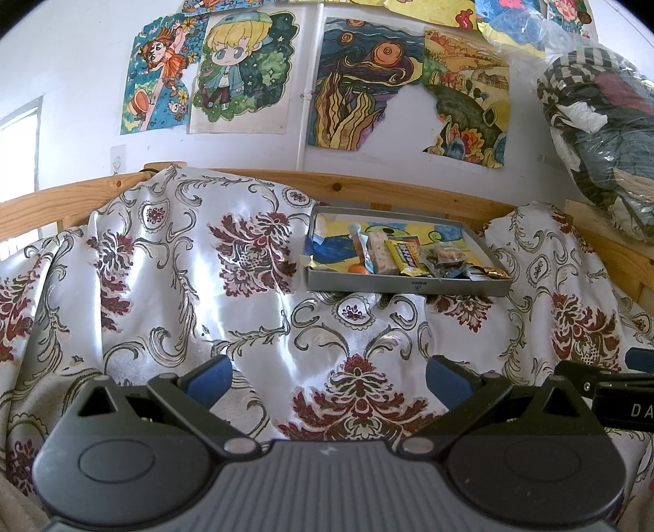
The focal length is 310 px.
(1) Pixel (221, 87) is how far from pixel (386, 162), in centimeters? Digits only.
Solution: 47
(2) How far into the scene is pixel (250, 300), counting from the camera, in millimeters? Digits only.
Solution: 403
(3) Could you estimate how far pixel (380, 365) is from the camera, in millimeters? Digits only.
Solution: 372
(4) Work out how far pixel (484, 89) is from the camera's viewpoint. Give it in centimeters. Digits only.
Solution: 61
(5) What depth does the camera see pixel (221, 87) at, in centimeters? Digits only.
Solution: 62
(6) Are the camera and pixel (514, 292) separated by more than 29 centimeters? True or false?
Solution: true
